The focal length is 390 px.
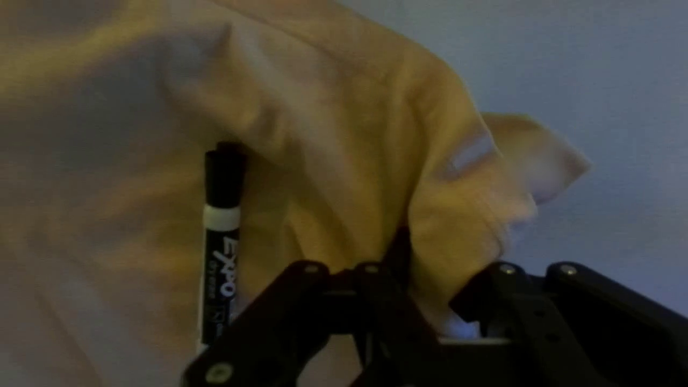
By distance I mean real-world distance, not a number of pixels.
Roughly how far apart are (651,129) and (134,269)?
0.267 meters

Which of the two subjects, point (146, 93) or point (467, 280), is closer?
point (467, 280)

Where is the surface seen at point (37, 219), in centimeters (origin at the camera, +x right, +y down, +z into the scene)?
(-16.6, 1.3, 21.2)

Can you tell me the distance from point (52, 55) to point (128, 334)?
0.154 m

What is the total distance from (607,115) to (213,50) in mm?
179

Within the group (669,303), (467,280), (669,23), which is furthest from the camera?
(669,303)

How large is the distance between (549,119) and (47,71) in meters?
0.229

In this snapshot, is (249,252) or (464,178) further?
(249,252)

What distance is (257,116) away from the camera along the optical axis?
17.4 centimetres

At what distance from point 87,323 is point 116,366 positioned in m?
0.033

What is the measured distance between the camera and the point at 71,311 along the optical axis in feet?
0.747

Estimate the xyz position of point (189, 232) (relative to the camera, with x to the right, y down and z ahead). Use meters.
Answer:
(-0.084, 0.020, 0.210)

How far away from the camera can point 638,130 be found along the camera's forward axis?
0.180 metres

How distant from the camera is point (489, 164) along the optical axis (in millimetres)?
146

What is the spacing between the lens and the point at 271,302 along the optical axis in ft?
0.358

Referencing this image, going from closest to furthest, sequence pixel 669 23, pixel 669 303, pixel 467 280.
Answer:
1. pixel 467 280
2. pixel 669 23
3. pixel 669 303

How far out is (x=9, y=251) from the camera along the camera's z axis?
0.222 m

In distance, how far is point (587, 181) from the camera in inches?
7.46

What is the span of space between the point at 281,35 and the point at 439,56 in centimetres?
7.0

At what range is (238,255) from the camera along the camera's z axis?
20.5 cm

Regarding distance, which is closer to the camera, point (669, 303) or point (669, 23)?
point (669, 23)

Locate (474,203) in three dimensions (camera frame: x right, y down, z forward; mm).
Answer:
(45, 3, 140)

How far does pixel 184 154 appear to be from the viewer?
7.72 inches
